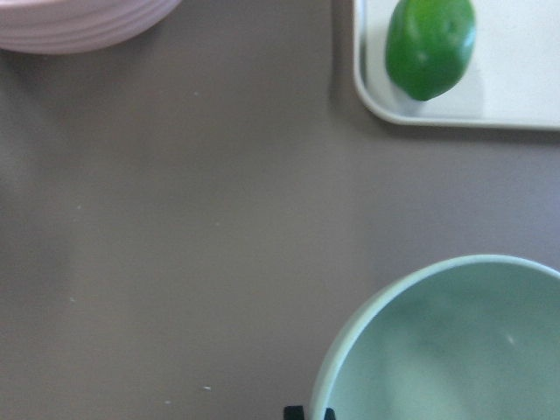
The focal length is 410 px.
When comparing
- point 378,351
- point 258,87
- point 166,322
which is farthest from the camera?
point 258,87

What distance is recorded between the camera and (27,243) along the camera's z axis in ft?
0.750

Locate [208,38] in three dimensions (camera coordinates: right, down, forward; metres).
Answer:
(-0.046, -0.111, 0.259)

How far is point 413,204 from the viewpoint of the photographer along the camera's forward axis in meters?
0.260

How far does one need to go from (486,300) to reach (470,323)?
0.045 feet

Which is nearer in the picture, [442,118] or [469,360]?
[469,360]

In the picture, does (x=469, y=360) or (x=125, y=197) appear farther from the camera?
(x=125, y=197)

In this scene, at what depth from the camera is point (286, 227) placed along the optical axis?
0.248 meters

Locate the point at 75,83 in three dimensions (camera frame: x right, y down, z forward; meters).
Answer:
(-0.124, -0.078, 0.245)

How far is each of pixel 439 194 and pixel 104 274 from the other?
8.28 inches

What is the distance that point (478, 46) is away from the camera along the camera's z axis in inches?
11.04

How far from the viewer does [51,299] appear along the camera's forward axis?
8.89 inches

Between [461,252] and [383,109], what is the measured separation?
0.103 metres

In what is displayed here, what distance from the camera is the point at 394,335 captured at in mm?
196

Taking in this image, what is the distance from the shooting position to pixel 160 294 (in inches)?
9.17

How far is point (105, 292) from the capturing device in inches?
9.04

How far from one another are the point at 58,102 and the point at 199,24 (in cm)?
10.0

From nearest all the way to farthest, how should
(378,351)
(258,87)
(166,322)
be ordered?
1. (378,351)
2. (166,322)
3. (258,87)

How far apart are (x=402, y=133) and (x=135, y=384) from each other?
0.221 metres

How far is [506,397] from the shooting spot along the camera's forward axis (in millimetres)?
195

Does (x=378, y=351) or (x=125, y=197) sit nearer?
(x=378, y=351)

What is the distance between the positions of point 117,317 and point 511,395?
0.679 feet

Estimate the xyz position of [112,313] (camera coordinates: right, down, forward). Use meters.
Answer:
(-0.094, 0.057, 0.228)
